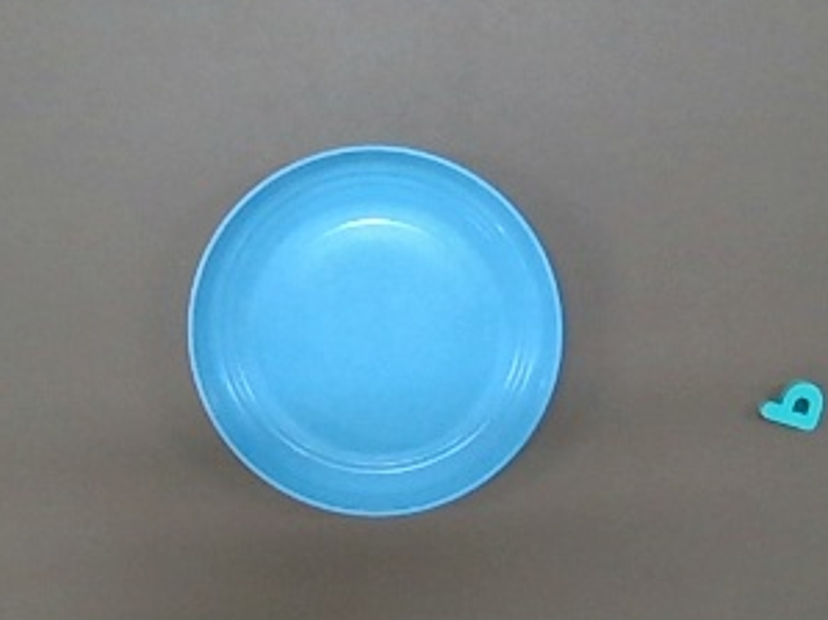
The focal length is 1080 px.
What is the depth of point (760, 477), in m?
0.594
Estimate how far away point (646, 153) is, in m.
0.580
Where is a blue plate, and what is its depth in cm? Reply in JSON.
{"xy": [378, 322], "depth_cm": 58.6}
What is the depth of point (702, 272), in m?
0.585
